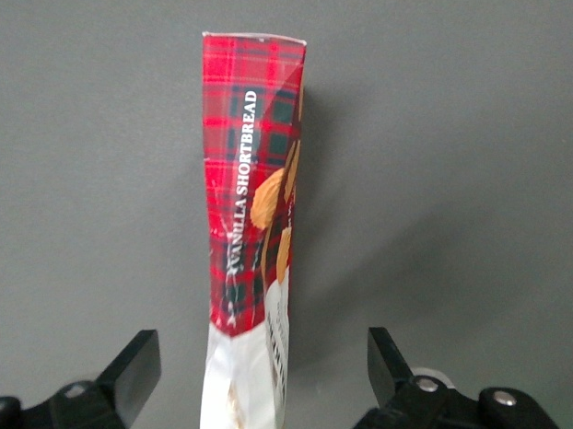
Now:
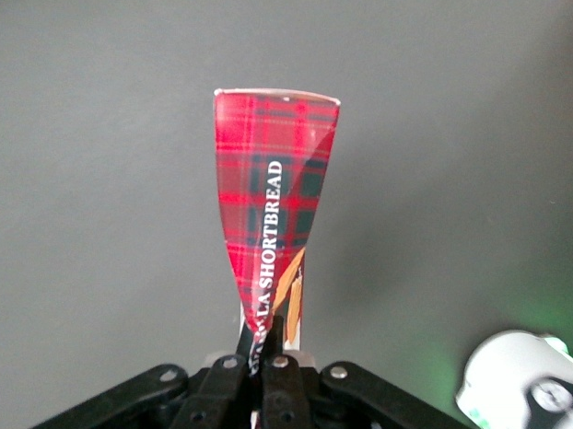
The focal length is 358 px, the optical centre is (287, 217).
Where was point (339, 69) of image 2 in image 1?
out of view
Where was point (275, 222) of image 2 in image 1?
moved
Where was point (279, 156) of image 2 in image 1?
moved
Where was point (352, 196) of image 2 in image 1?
[431, 201]
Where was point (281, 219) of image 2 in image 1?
moved
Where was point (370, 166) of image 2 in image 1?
[467, 140]
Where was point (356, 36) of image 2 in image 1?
out of view
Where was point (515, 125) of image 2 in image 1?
out of view
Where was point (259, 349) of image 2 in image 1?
on the gripper
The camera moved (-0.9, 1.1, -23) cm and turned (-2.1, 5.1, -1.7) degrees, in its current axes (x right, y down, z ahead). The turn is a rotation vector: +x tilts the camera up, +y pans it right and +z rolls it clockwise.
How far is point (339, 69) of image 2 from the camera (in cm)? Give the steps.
Same point in image 1: out of view, so can't triangulate
Estimated depth ≈ 45.4 cm
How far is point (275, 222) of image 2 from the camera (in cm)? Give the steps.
Same point in image 1: it moved, so can't triangulate
Estimated depth ≈ 11.7 cm
